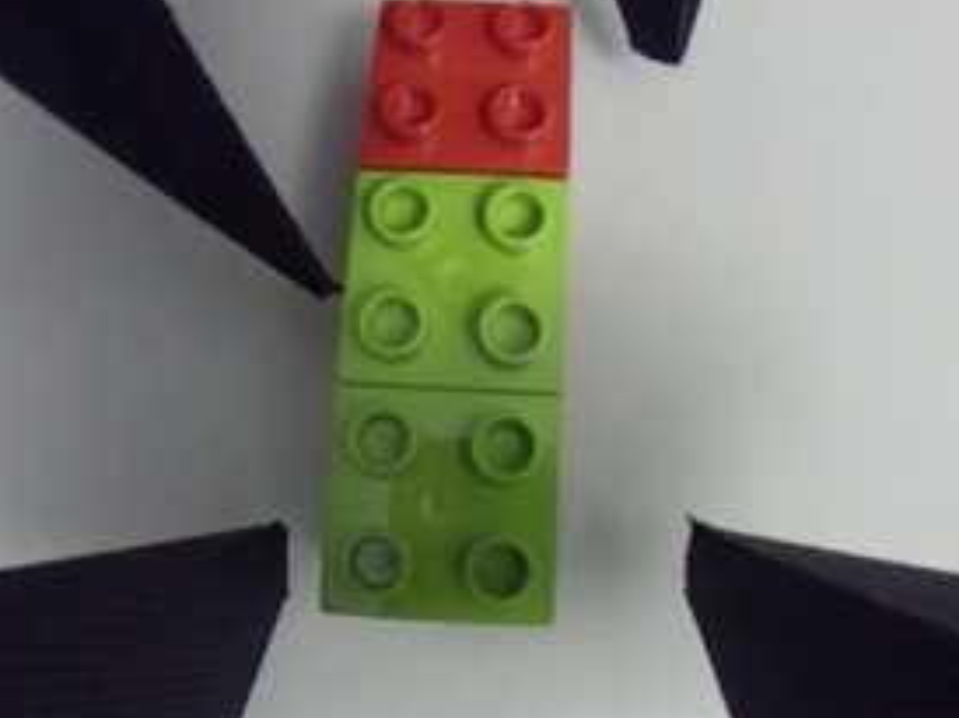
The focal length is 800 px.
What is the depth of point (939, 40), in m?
0.156
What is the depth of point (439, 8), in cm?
11.8
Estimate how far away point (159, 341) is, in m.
0.135
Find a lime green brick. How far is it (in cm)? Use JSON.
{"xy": [453, 306], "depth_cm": 10.9}
